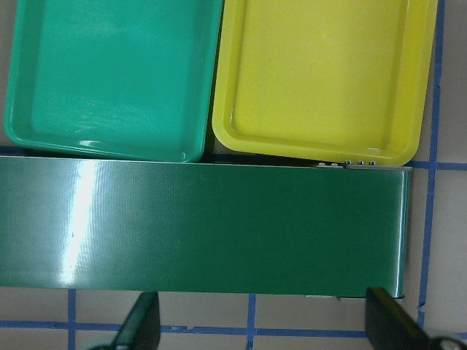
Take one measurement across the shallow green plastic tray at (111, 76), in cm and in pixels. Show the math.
Actual size: about 24.7 cm
Edges: (11, 63), (211, 83)
Size in the image = sqrt((211 - 11)^2 + (83 - 63)^2) = 201 px
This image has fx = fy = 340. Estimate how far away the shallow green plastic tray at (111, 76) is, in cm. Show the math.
Depth = focal length * actual size / size in the image = 340 * 24.7 / 201 = 41.8 cm
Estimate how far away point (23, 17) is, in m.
0.416
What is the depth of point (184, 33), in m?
0.441
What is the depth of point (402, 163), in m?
0.426
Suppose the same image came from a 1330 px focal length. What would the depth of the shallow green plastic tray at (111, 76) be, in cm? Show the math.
Depth = focal length * actual size / size in the image = 1330 * 24.7 / 201 = 163.4 cm
